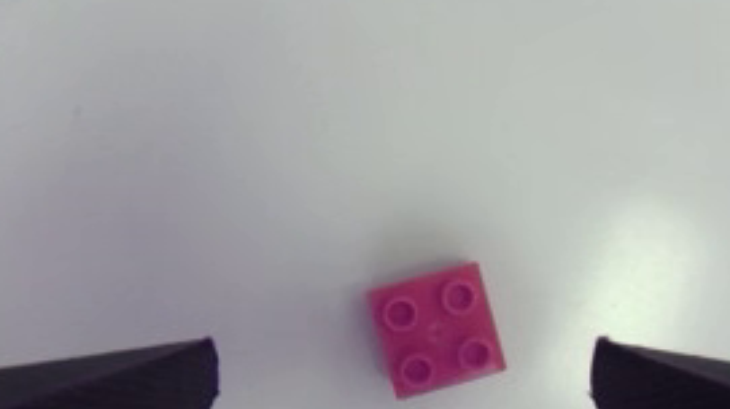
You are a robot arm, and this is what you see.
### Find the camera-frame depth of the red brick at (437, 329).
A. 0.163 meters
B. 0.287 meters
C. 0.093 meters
A

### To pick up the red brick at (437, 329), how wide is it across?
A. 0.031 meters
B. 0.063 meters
A

